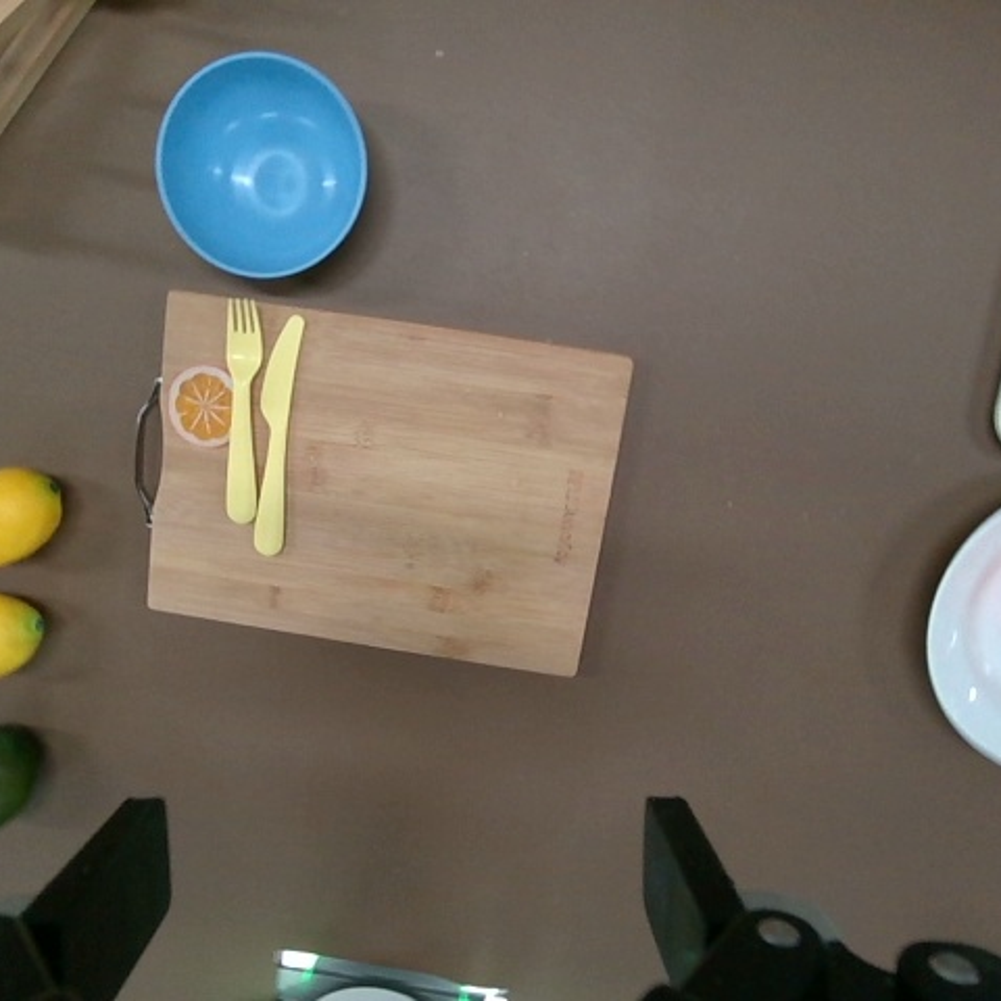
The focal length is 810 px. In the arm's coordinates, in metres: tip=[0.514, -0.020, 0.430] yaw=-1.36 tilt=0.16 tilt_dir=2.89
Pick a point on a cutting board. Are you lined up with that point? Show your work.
Cutting board: pixel (449, 459)
Where the gripper would land: (487, 459)
Offset right in the image ≈ -0.027 m
Offset up in the image ≈ 0.000 m
Image right, in the arm's axes = (cos(yaw), sin(yaw)) = (cos(-1.36), sin(-1.36)) = (0.209, -0.978)
Image up, in the arm's axes = (-sin(yaw), cos(yaw)) = (0.978, 0.209)
Move = offset right * image right + offset up * image up = -0.027 * (0.209, -0.978) + 0.000 * (0.978, 0.209) = (-0.006, 0.026) m
Goal = tip + move = (0.514, -0.020) + (-0.006, 0.026) = (0.508, 0.006) m
Distance to move = sqrt((-0.006)^2 + 0.026^2) = 0.027 m
Lined up (within 0.02 m)? 0.027 >= 0.02, so no
